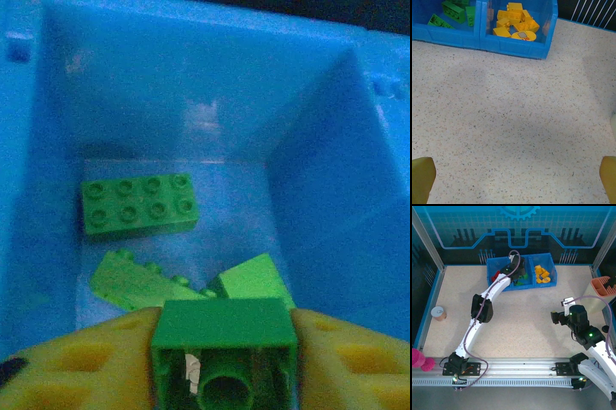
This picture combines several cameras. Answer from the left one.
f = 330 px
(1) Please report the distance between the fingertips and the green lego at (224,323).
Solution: roughly 0.6 inches
